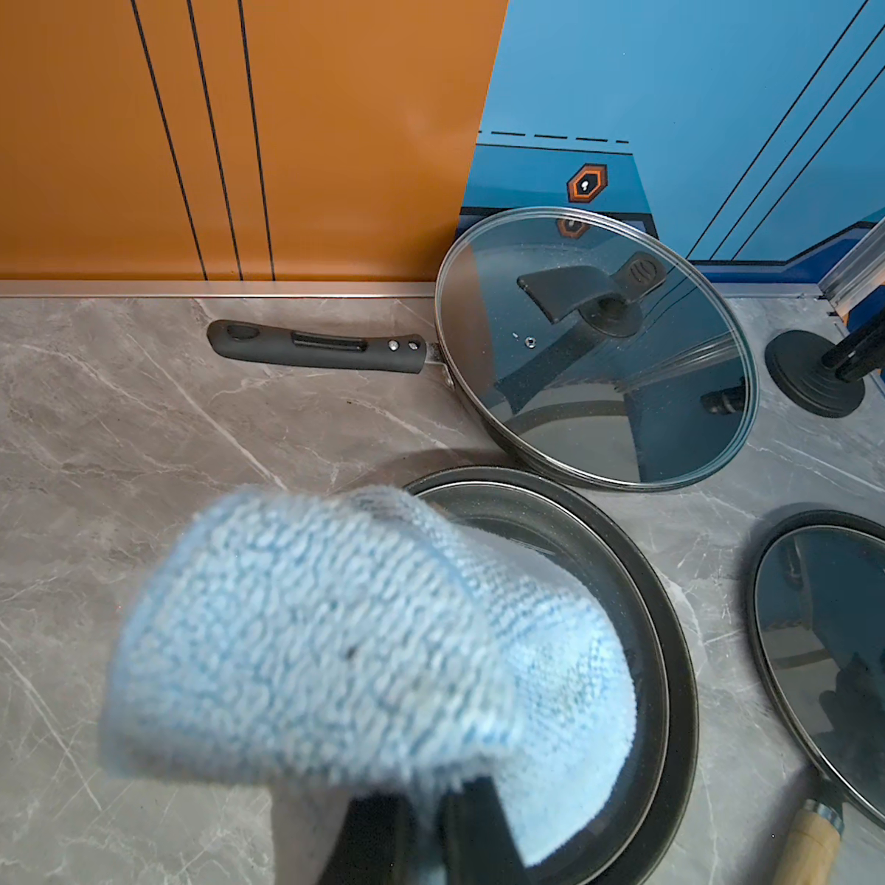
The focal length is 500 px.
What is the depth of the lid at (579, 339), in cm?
44.1
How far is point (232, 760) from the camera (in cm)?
7.1
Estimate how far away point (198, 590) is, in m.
0.075
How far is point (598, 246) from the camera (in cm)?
54.8
